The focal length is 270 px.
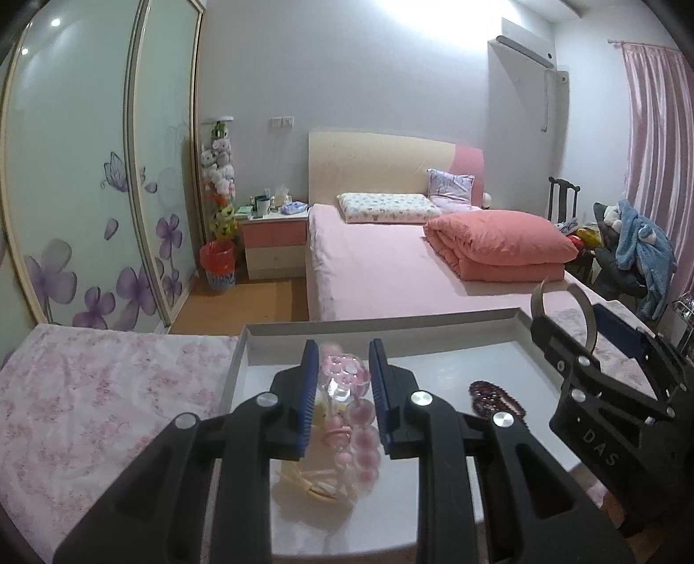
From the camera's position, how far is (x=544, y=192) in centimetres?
222.9

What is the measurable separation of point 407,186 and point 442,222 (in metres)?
0.83

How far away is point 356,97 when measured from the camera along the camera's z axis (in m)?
1.67

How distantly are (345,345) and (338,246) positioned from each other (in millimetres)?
1080

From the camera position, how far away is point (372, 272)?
110.8 cm

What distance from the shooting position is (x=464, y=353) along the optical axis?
270mm

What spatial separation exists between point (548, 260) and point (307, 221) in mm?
1418

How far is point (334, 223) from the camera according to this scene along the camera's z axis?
1599 mm

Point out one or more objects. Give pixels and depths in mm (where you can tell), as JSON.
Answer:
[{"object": "white shallow tray", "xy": [433, 322], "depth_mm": 281}, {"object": "bangle", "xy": [586, 314]}, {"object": "pink bead bracelet", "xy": [363, 440]}, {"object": "folded salmon quilt", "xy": [499, 245], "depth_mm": 980}, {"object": "bedside cabinet", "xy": [275, 245], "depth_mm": 1769}, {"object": "bed", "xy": [390, 267], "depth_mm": 1149}]

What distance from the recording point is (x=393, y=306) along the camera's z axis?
2.974 feet

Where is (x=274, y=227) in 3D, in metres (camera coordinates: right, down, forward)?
(-0.474, -0.357, 1.710)

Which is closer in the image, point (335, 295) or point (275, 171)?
point (335, 295)

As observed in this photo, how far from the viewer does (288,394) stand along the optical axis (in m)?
0.08

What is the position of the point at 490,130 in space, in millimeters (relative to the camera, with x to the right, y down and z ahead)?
(1274, -1339, 1889)

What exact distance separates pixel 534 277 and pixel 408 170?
1.26m

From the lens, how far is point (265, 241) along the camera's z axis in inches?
68.66

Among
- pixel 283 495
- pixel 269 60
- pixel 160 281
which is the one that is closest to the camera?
pixel 283 495
